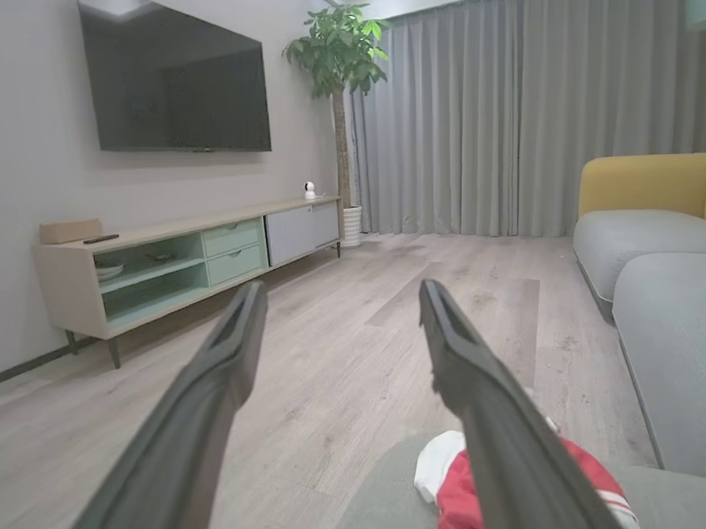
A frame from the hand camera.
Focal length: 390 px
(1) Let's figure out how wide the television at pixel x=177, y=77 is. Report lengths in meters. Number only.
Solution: 0.73
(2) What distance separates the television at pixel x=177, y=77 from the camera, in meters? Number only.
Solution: 2.02
